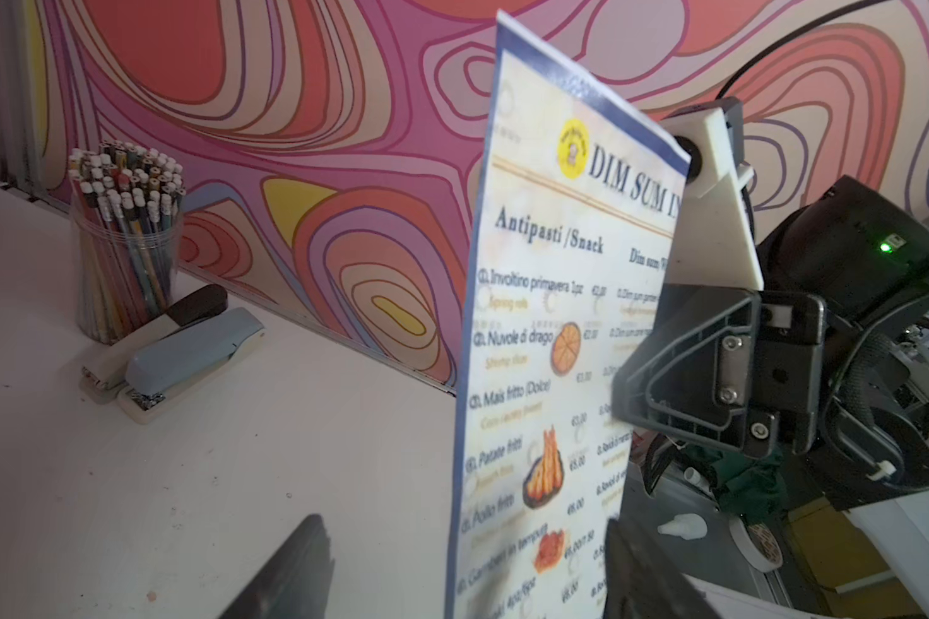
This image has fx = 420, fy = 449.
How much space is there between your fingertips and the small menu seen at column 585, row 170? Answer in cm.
approximately 9.4 cm

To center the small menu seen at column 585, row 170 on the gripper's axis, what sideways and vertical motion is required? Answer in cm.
right by 3.4 cm, then up by 6.5 cm

